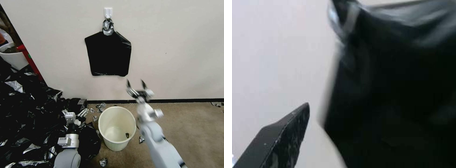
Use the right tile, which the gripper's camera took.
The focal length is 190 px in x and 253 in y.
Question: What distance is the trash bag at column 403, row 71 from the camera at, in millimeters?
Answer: about 318 mm

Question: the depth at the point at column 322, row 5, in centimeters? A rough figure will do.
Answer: about 41 cm

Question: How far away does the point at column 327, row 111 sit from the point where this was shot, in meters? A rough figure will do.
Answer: about 0.42 m

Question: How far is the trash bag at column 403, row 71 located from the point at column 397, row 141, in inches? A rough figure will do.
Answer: about 4 in

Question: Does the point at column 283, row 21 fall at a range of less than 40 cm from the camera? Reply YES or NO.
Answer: NO

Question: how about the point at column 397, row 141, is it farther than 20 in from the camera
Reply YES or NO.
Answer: NO

